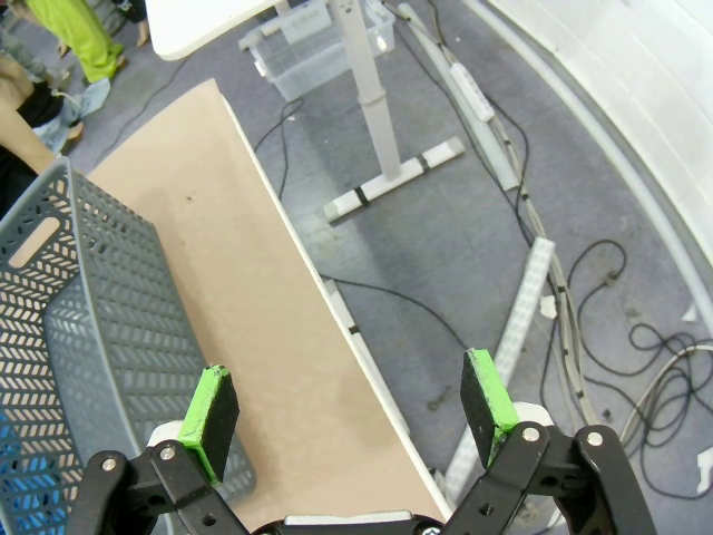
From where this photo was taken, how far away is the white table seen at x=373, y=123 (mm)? It's about 941 mm away.
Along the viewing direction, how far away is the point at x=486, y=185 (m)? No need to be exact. 1.22 m, roughly.
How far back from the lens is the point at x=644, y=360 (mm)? About 1002 mm from the camera.
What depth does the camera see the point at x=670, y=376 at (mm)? 967 mm from the camera.
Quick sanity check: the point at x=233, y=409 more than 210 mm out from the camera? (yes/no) No.
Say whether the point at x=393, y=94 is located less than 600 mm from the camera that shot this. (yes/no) No.
